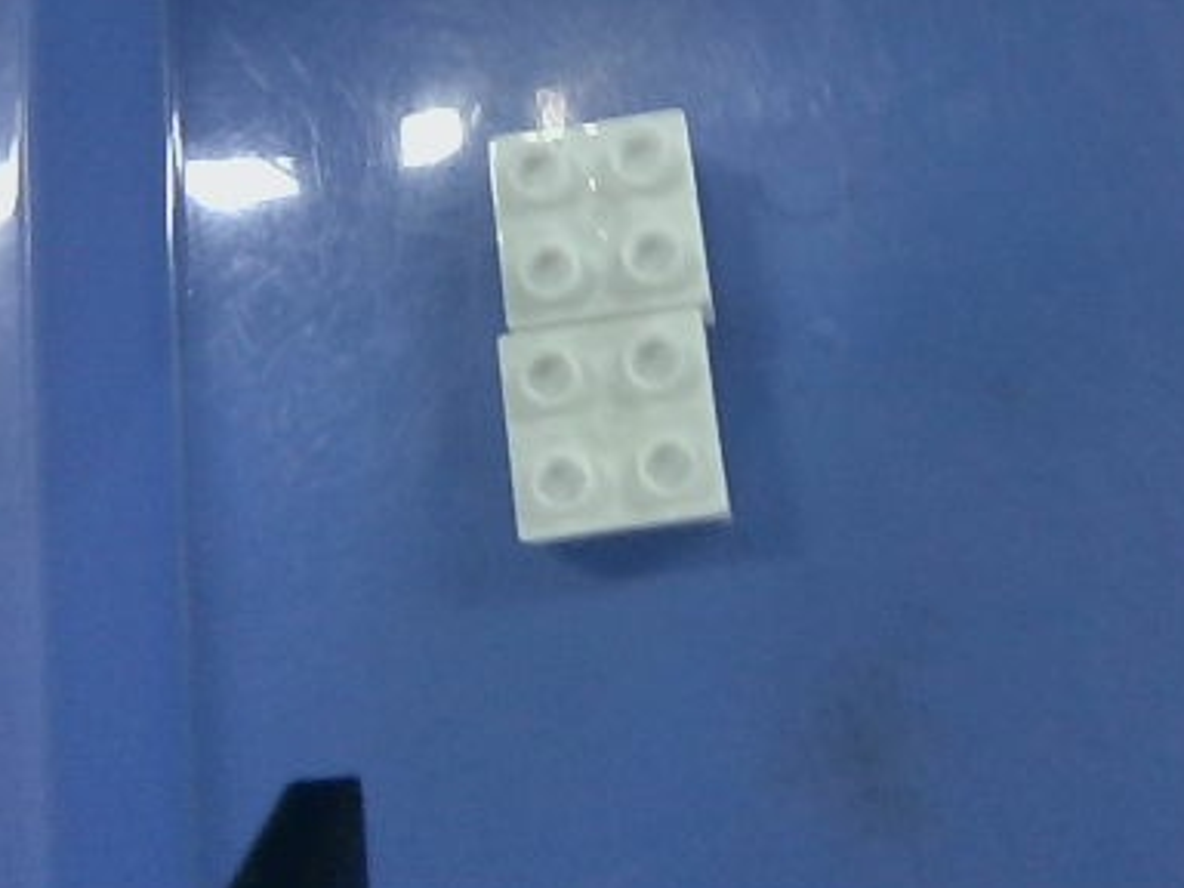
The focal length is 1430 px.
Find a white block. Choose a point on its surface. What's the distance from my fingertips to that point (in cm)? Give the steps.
Where the fingertips would meet: at (796, 816), depth: about 16.0 cm
White block: at (608, 399), depth: about 21.5 cm
Ahead = object depth - fingertip depth = 21.5 - 16.0 = 5.5 cm
Right of the fingertips: about -2.5 cm
Down from the fingertips: about -4.2 cm
Distance = sqrt(ahead^2 + right^2 + down^2) = sqrt(5.5^2 + (-2.5)^2 + (-4.2)^2) = 7.4 cm
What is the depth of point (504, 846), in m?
0.221
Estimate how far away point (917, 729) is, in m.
0.222
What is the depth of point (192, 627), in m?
0.230
